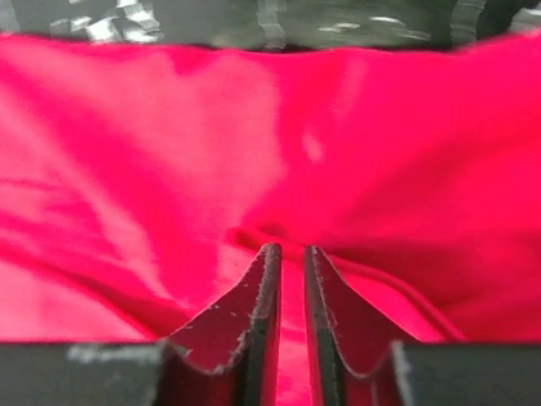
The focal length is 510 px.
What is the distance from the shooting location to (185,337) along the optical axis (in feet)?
0.276

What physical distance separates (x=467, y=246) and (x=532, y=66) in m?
0.050

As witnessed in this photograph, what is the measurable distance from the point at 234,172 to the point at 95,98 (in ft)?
0.235

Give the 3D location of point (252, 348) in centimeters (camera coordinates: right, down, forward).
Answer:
(-0.3, 2.5, 8.6)

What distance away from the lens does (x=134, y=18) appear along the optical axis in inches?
7.70

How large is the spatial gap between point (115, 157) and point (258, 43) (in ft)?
0.252

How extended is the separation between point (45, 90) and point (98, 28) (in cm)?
3.5

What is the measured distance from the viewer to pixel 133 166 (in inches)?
7.94

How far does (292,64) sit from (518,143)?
6.9 cm

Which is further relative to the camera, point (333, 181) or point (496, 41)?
point (333, 181)

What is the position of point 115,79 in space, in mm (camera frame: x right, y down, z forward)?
(-59, -47, 194)

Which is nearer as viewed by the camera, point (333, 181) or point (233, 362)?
point (233, 362)

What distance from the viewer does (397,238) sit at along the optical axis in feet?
0.478

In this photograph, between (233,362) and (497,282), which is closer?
(233,362)

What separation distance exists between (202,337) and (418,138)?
0.263ft

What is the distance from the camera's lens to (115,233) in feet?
0.700

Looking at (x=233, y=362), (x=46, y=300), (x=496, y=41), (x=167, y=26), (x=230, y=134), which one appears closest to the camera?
(x=233, y=362)

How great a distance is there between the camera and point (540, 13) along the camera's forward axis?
0.416ft

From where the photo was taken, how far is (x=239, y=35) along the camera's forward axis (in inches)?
6.86

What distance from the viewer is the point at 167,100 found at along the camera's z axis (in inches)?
7.17

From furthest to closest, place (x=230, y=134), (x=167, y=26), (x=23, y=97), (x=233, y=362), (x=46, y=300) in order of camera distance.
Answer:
(x=46, y=300), (x=23, y=97), (x=167, y=26), (x=230, y=134), (x=233, y=362)

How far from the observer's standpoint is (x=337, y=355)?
0.077 meters

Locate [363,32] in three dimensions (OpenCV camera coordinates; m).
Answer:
(0.028, -0.052, 0.152)
